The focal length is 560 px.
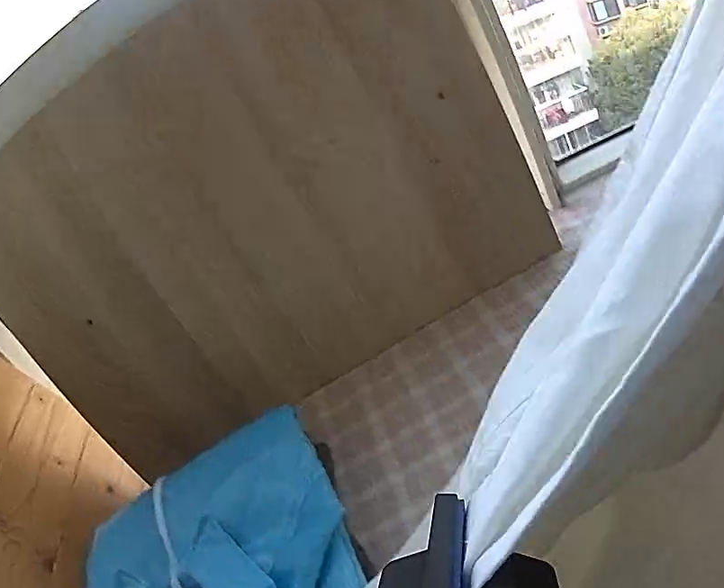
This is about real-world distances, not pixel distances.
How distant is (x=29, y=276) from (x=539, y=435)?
0.51 metres

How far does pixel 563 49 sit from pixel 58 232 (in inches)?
23.29

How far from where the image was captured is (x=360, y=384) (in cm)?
53.8

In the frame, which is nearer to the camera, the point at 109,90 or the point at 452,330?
the point at 109,90

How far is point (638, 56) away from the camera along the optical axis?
63.3 cm

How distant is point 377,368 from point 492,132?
0.836 ft

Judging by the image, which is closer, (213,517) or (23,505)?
(213,517)

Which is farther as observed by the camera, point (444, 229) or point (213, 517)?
point (444, 229)

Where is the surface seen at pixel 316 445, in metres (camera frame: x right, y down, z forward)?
(-0.045, 0.139, 0.505)

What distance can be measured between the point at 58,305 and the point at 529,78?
22.48 inches

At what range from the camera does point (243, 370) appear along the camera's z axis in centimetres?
53.9

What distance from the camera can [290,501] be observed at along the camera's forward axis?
0.40 metres

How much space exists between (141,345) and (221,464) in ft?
0.47

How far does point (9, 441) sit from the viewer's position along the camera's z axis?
0.54m

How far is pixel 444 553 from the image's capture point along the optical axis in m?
0.09

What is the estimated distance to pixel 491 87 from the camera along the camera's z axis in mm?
488

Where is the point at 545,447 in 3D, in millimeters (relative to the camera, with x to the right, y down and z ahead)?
(32, 27, 91)

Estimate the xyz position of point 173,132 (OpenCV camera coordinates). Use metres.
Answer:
(-0.166, -0.140, 0.447)

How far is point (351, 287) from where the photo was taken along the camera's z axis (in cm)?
53.3

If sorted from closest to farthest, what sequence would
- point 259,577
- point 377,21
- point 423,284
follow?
1. point 259,577
2. point 377,21
3. point 423,284

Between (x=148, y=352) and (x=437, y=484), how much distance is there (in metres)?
0.30

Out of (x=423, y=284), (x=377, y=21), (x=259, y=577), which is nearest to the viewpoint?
(x=259, y=577)

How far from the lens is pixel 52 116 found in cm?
41.6
